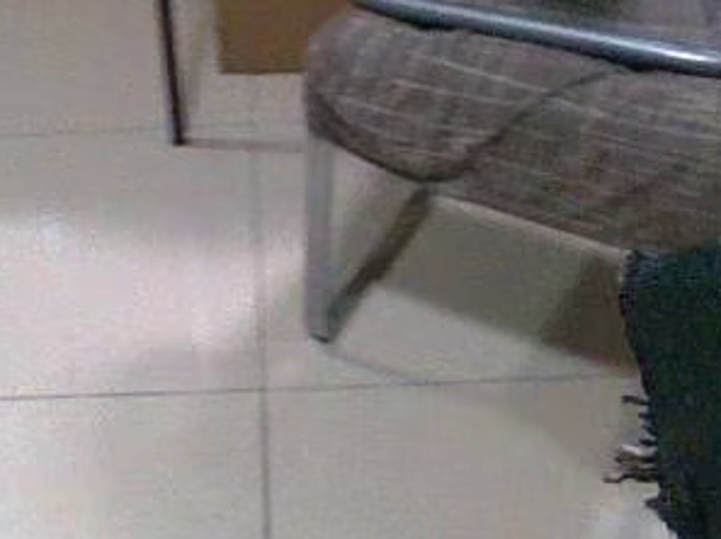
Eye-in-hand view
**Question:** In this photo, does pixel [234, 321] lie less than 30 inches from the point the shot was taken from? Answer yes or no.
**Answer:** No

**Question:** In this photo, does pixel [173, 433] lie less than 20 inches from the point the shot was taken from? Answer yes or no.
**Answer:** No

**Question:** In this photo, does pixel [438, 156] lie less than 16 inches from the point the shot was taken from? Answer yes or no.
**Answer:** No

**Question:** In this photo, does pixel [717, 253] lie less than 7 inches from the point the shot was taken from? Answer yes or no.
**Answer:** Yes

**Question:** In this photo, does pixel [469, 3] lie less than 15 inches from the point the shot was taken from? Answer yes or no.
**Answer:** No

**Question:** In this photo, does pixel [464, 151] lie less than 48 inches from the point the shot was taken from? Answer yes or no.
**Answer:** Yes

